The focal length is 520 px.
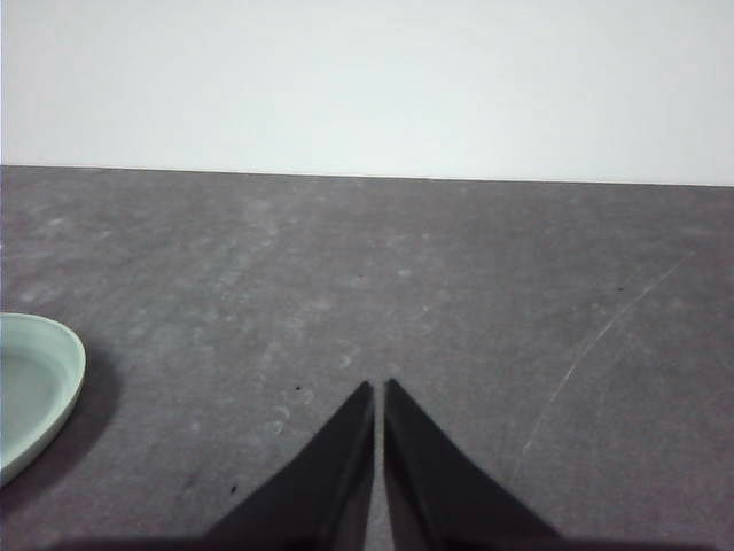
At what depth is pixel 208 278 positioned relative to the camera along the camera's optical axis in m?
0.475

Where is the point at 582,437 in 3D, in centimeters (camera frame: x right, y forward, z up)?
(12.1, 30.5, -9.6)

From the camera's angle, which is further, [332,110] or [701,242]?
[332,110]

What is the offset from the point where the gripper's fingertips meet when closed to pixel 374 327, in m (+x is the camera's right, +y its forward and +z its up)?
(-0.002, 0.282, -0.013)

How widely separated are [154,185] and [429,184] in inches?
14.69

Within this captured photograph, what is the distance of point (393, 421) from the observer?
3.93 inches

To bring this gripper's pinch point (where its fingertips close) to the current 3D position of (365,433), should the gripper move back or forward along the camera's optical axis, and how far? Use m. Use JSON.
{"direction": "back", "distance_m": 0.026}

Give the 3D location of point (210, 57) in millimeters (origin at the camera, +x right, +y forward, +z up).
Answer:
(-219, 686, 285)

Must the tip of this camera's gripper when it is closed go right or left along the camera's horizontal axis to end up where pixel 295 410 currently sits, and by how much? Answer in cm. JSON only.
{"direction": "left", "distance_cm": 5.2}

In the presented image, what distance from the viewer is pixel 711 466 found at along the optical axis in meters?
0.286

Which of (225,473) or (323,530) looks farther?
(225,473)

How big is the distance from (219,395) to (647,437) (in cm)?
26.3

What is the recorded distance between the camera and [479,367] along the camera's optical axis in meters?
0.361

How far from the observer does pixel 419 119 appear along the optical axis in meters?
0.692

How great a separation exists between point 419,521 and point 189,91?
74.1 cm

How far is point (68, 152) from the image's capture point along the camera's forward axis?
30.34 inches

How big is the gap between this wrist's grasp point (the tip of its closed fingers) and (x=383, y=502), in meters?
0.166

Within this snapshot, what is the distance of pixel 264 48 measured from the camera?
2.210 ft

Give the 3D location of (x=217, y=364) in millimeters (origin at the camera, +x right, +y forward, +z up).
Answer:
(-112, 365, -64)

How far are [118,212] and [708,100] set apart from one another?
2.404 ft

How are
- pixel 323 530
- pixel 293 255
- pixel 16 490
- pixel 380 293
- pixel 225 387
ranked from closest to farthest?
pixel 323 530 → pixel 16 490 → pixel 225 387 → pixel 380 293 → pixel 293 255

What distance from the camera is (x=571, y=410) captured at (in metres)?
0.325

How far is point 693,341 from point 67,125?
818 mm

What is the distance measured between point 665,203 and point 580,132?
138 millimetres

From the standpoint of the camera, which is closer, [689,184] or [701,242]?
[701,242]

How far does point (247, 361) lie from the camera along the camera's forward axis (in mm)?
368

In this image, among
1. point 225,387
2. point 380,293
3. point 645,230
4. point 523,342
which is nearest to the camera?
point 225,387
